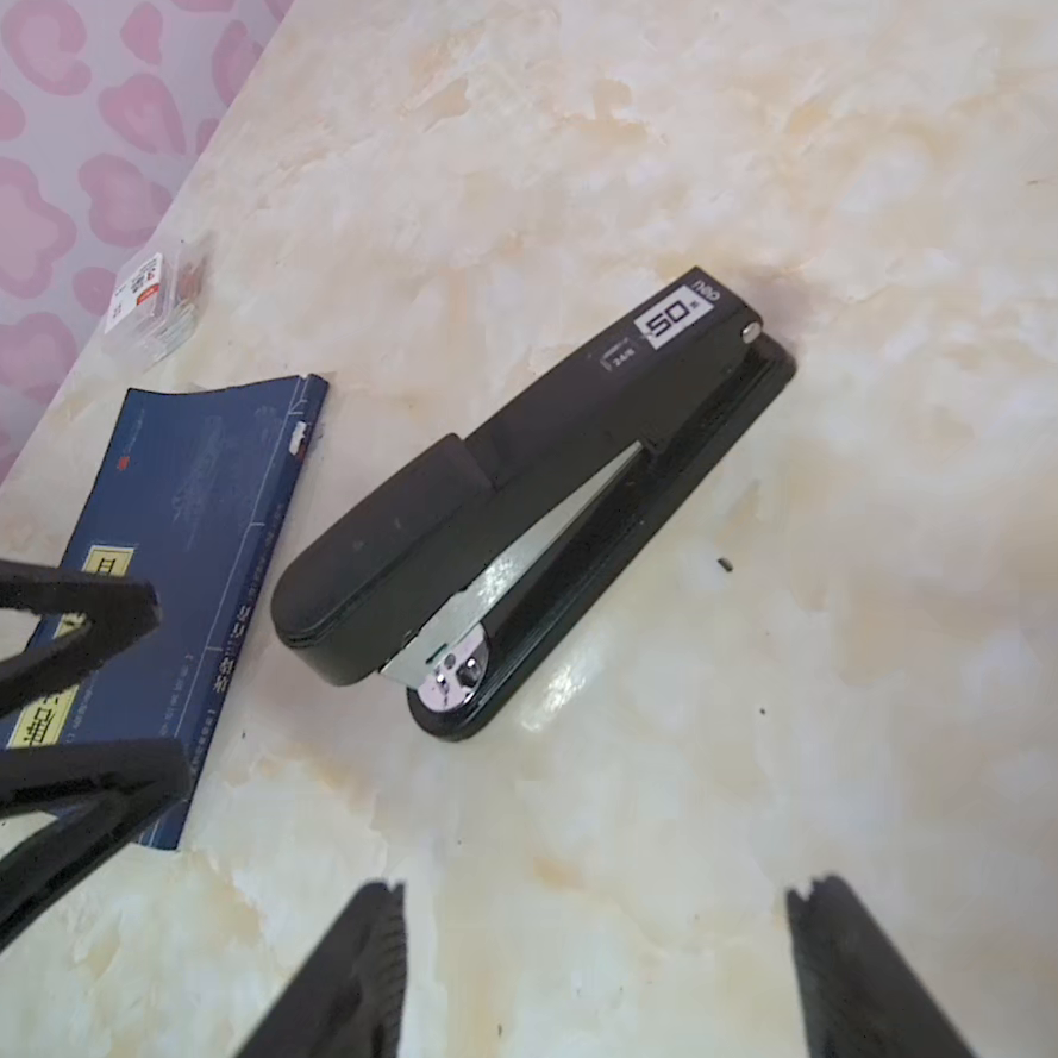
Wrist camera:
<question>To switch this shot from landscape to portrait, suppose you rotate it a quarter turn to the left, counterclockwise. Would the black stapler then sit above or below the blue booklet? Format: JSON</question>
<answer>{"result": "above"}</answer>
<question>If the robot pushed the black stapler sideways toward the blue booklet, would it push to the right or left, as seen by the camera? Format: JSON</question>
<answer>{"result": "left"}</answer>
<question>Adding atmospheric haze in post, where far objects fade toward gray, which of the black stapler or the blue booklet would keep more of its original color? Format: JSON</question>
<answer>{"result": "the black stapler"}</answer>
